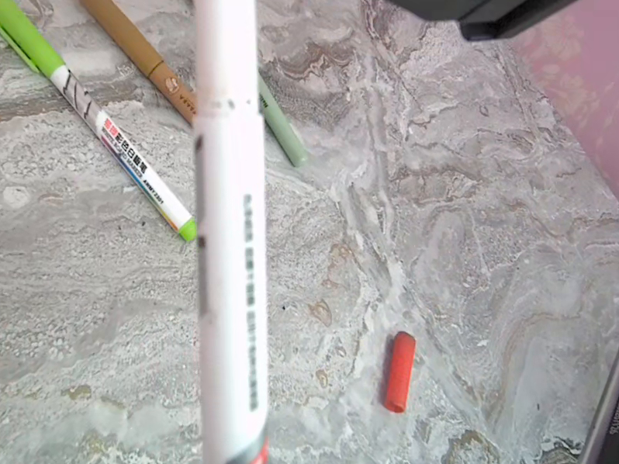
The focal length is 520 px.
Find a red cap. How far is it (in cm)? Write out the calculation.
Location: (399, 369)
Edges: (391, 412), (404, 331)
Size in pixels = √((404 − 391)² + (412 − 331)²) = 82 px
Real size ≈ 4.4 cm
Distance = focal length × real size / size in pixels = 520 × 4.4 / 82 = 27.9 cm
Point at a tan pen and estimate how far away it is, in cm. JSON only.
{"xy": [135, 47], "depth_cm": 28.1}
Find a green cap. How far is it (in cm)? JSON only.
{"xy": [32, 39], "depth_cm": 24.8}
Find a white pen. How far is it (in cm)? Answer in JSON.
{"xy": [228, 167], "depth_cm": 7.0}
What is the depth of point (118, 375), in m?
0.22
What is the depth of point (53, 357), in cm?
20.9
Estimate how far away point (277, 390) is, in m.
0.26
